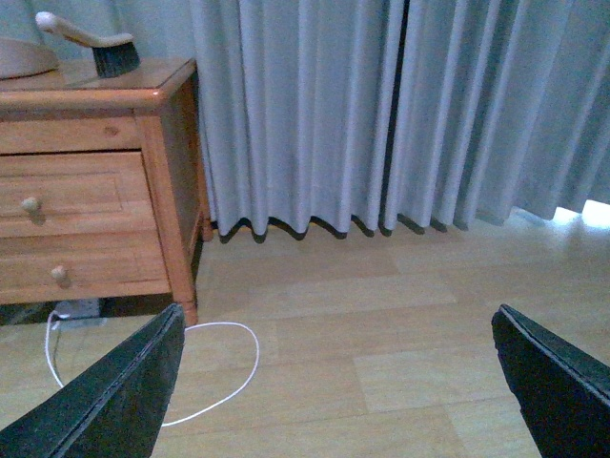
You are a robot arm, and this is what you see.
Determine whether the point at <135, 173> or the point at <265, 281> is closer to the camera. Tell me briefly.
Pretty sure it's the point at <135, 173>.
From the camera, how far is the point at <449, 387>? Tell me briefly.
Depth: 71.8 centimetres.
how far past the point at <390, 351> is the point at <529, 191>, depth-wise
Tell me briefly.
29.8 centimetres.
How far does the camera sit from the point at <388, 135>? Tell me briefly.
Roughly 97.9 centimetres from the viewpoint.
